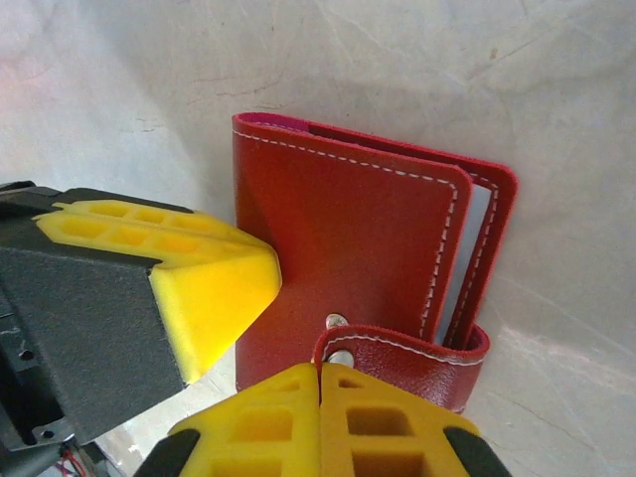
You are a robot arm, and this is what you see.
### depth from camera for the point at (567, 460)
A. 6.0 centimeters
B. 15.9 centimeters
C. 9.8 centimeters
C

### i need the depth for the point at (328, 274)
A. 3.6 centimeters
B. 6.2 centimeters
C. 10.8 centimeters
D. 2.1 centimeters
C

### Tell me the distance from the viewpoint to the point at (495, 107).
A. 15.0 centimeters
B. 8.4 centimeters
B

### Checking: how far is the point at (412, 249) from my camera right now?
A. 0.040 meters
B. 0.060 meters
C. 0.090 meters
C

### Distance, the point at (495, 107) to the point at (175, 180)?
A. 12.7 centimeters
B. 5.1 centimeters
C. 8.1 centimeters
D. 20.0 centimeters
A

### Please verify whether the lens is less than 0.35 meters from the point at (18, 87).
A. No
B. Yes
B

